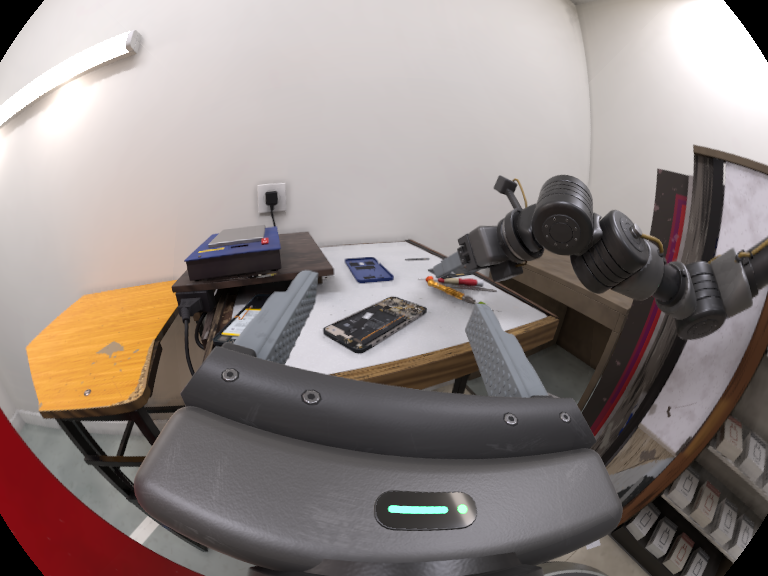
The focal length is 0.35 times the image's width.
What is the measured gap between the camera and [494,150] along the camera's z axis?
0.92 metres

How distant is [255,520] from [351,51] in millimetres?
971

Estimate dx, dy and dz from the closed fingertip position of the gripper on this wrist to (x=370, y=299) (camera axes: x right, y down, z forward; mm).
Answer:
(-30, 11, 306)

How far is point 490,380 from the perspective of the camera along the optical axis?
0.11 metres

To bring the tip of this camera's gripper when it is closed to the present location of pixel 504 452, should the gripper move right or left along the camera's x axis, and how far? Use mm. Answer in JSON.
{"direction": "right", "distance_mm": 21}

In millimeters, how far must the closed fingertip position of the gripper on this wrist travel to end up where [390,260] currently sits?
536

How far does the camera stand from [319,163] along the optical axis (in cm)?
72.2

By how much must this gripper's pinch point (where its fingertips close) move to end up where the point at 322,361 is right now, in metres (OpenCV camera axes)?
(-0.077, 0.076, 0.143)

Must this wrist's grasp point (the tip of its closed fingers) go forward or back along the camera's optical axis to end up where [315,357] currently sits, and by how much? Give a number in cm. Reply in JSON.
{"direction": "forward", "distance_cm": 14.9}

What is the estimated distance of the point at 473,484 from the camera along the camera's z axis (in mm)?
41

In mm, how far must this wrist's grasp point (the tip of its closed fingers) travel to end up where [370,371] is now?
153

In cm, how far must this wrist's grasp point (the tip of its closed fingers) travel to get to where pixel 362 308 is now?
27.7

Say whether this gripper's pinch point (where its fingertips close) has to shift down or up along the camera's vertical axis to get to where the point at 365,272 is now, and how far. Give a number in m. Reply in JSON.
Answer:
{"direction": "up", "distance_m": 0.042}

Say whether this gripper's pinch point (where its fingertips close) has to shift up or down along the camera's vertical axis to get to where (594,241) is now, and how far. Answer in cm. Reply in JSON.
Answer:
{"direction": "up", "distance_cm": 5.9}

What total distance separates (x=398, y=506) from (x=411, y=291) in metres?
0.46

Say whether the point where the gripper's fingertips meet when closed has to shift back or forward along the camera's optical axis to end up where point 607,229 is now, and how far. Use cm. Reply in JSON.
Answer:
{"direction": "forward", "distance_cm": 5.9}

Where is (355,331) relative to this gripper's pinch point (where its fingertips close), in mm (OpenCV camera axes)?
(-44, 49, 196)

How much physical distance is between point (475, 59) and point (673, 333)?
1.13 m

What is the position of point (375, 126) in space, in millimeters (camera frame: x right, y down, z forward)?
(-27, -506, 736)

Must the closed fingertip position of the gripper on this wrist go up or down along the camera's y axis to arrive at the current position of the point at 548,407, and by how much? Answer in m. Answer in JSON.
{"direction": "down", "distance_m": 0.027}
